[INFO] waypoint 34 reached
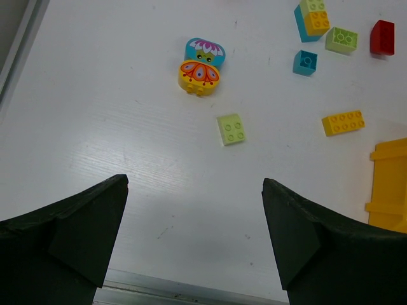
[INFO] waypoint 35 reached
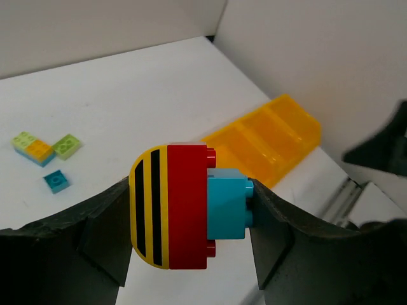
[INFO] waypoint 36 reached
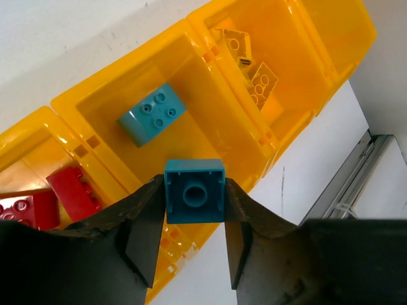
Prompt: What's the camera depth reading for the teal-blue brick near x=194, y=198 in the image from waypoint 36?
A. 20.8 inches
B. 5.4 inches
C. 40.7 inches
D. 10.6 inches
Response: B.

